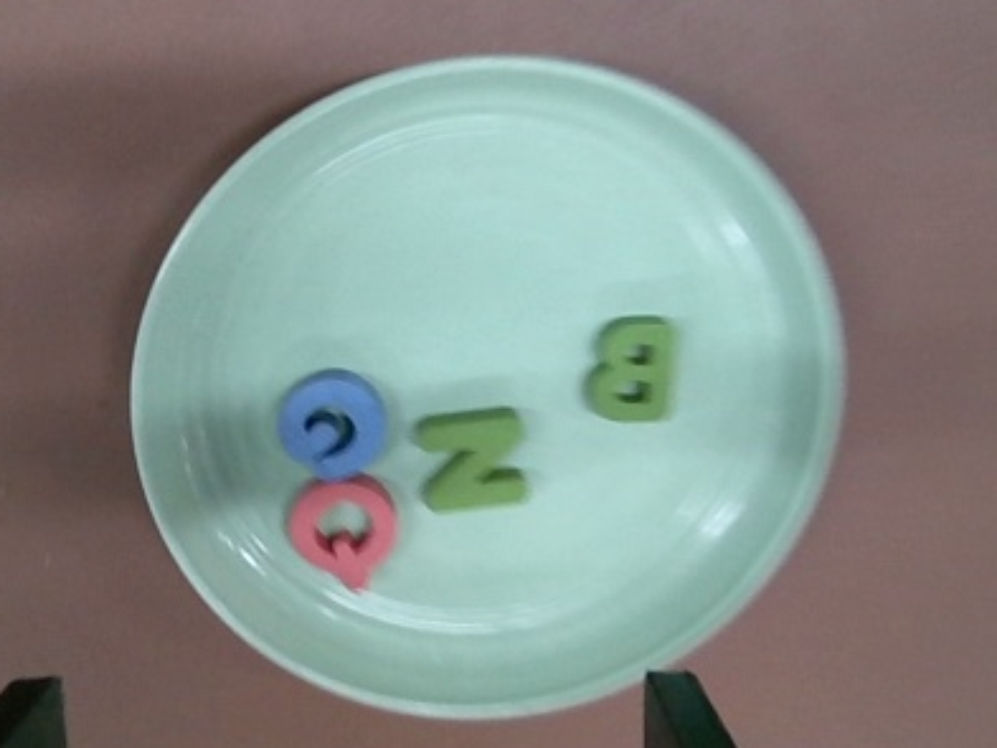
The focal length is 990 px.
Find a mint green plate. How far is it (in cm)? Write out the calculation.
Location: (239, 229)
Opposite edges: (130, 389), (843, 389)
Size in pixels = 843 - 130 = 713 px
Physical size ≈ 19.7 cm
Distance = focal length × physical size / size in pixels = 990 × 19.7 / 713 = 27.4 cm
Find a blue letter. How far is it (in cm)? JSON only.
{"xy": [331, 419], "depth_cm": 28.6}
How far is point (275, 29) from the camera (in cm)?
26.0
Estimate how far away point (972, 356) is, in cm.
29.9
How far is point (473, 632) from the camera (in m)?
0.310
